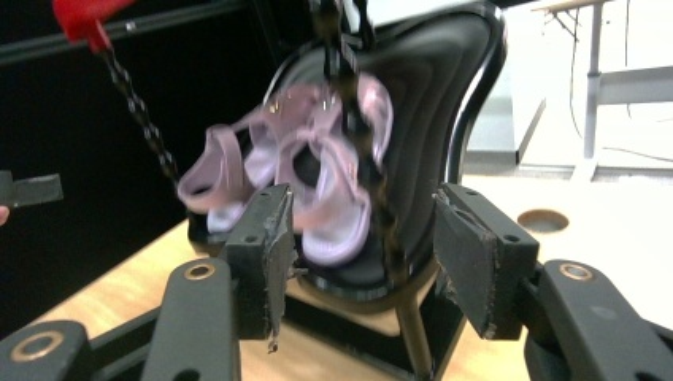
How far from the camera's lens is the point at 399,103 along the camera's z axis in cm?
31.1

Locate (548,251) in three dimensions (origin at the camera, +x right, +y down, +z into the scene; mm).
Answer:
(208, 60, 335)

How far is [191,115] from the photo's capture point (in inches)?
50.22

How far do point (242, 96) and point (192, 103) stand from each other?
227mm

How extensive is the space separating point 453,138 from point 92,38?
29.8cm

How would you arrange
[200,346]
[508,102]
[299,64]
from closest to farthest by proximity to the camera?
[200,346] < [299,64] < [508,102]

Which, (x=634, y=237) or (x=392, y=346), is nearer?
(x=392, y=346)

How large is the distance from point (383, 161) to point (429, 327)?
0.144 meters

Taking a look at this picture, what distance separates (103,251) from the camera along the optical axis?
1091 mm

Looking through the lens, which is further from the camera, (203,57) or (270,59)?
(270,59)

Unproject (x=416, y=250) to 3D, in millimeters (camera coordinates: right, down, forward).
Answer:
(51, 38, 215)

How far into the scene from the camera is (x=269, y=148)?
360 millimetres

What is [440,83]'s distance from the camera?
29.4 cm

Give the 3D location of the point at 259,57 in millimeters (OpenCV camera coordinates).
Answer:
(-324, -562, 1466)

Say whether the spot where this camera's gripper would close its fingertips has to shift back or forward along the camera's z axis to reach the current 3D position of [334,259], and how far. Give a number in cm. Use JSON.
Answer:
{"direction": "forward", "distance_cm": 12.6}

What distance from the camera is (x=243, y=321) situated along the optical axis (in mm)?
75

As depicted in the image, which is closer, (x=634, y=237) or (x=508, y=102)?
(x=634, y=237)

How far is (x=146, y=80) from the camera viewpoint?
1.138 m

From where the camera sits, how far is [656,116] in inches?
64.11

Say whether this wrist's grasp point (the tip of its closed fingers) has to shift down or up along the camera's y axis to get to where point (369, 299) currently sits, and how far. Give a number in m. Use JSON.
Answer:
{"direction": "down", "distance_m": 0.061}

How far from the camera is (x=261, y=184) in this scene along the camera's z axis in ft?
1.088

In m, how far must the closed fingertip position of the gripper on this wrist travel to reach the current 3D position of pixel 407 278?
0.114

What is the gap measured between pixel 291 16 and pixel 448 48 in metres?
1.227

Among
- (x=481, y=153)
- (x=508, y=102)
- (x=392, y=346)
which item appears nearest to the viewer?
(x=392, y=346)

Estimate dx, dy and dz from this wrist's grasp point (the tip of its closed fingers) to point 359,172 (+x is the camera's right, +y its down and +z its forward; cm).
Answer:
(0.4, -1.6, 7.0)

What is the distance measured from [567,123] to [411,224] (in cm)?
196.0

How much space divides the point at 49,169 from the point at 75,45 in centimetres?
36.1
